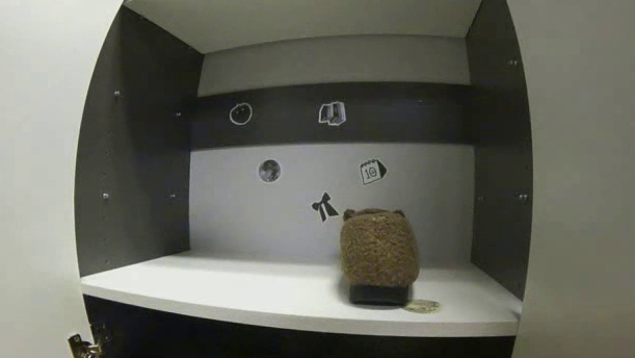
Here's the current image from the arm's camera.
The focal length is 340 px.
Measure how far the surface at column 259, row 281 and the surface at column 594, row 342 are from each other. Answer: ~12.9 in
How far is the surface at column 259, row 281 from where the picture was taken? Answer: ~13.9 in
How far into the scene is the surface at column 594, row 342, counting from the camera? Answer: ~4.1 in
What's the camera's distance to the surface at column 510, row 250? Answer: ~11.9 in
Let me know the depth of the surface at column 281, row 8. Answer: ~18.5 in
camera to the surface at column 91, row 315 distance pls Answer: ~12.4 in
